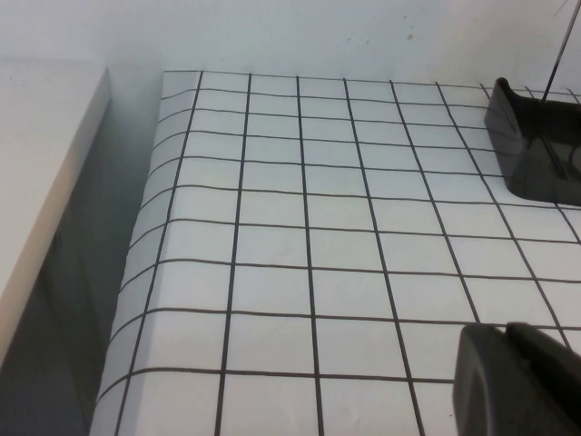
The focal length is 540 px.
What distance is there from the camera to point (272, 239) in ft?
1.451

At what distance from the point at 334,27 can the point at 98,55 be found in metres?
0.272

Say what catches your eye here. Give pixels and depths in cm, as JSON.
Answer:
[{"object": "rack", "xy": [531, 151], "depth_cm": 55.0}]

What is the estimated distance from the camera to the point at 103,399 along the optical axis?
0.339m

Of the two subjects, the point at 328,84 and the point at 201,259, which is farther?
the point at 328,84

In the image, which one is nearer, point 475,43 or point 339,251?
point 339,251

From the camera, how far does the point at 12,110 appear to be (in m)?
0.545

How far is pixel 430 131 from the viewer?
595 mm

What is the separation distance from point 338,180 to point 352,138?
7.9 cm

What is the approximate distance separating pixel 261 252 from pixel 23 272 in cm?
17.4

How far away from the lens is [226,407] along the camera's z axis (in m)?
0.327

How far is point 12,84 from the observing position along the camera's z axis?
584 millimetres

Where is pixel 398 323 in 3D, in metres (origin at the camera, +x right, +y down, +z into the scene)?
(0.076, 0.074, 0.388)

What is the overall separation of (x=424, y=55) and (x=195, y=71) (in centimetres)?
27.2

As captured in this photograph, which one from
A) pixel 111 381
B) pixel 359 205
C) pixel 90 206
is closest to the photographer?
pixel 111 381

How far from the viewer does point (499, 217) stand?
1.611ft

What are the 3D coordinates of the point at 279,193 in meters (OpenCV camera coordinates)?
(-0.011, -0.025, 0.489)

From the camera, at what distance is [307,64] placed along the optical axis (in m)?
0.650
